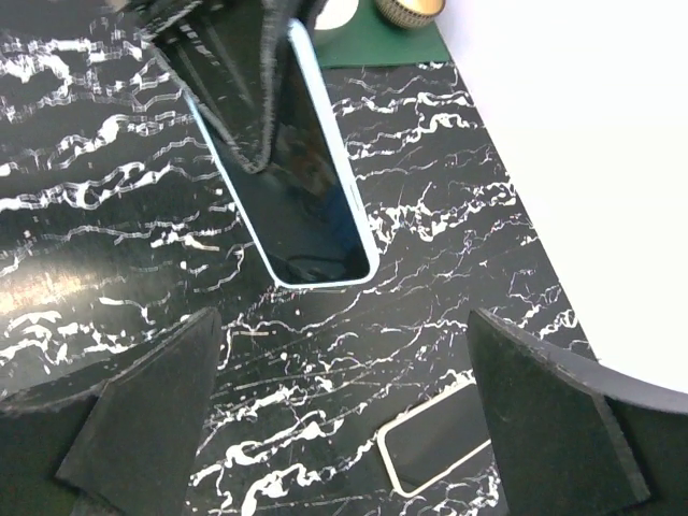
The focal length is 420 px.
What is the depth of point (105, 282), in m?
0.385
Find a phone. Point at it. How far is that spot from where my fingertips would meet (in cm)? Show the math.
Where the fingertips would meet: pixel (343, 317), depth ≈ 14.9 cm
Phone: pixel (431, 440), depth ≈ 46.7 cm
Forward = object depth - fingertip depth = 46.7 - 14.9 = 31.8 cm
Right of the fingertips ≈ 9.5 cm
Down from the fingertips ≈ 17.9 cm
Straight-line distance = sqrt(forward^2 + right^2 + down^2) = sqrt(31.8^2 + 9.5^2 + 17.9^2) = 37.7 cm
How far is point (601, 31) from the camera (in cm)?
49.8
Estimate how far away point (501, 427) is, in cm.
11.6
